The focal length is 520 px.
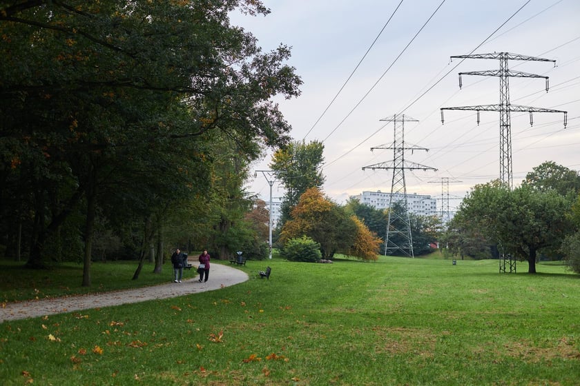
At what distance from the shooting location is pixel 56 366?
721cm

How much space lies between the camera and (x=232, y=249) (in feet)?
164

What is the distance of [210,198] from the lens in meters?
28.1

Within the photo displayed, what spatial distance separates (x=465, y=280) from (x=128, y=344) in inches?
1007

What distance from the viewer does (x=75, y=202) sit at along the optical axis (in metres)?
25.5

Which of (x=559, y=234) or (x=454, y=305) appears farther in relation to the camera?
(x=559, y=234)

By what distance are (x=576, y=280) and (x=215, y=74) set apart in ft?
90.4

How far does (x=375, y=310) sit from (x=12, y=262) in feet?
92.3

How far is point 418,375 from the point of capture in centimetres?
728

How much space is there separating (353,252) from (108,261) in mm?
30645

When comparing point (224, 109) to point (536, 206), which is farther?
point (536, 206)

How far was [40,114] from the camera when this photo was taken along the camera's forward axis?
55.7 ft

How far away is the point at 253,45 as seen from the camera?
17609 mm

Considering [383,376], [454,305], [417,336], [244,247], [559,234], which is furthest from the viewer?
[244,247]

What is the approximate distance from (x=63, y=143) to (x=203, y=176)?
659cm

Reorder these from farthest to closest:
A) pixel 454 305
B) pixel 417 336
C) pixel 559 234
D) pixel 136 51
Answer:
pixel 559 234 > pixel 454 305 > pixel 136 51 > pixel 417 336

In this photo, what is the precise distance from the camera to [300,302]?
58.0 feet

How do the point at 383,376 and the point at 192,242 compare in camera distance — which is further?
the point at 192,242

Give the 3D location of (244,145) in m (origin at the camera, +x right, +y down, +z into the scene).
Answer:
(-1.64, -1.69, 18.64)

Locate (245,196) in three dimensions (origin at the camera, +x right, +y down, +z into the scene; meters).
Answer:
(-4.25, 0.36, 49.84)

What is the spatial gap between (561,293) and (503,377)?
17.5 metres

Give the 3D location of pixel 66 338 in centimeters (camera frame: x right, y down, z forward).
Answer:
(-394, 256, 921)

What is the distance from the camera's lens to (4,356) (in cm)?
746
